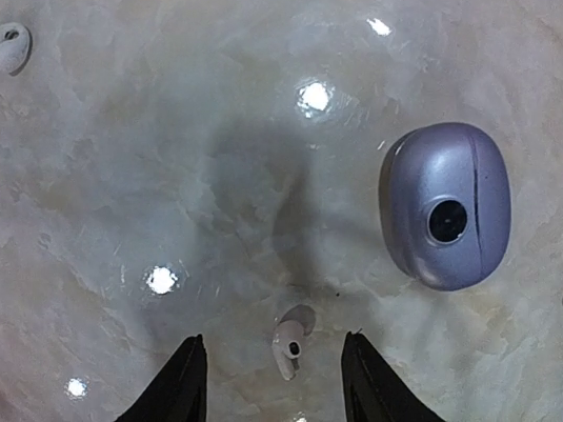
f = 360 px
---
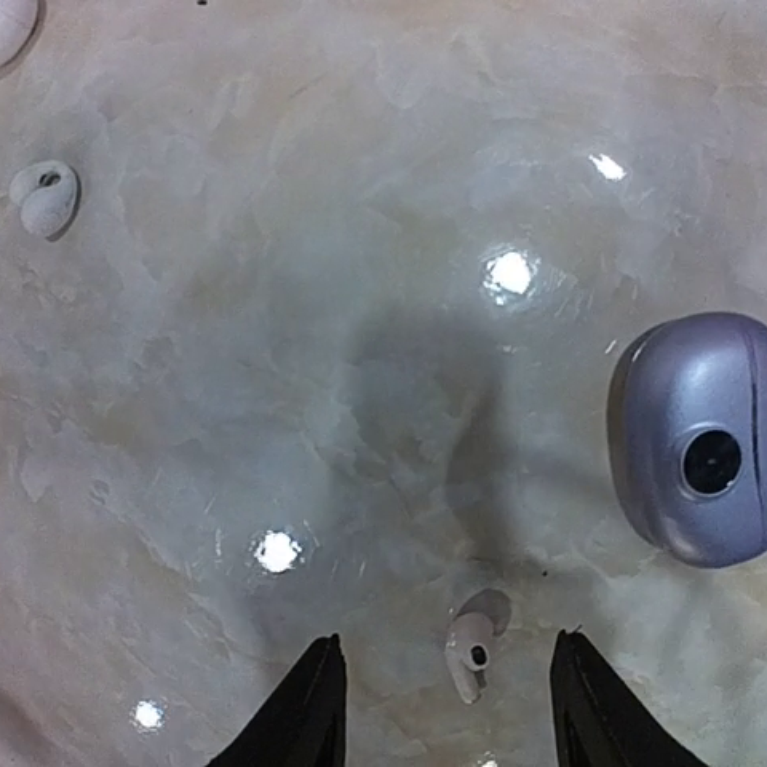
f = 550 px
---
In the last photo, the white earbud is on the left.
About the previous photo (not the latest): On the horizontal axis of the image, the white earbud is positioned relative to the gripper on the left.
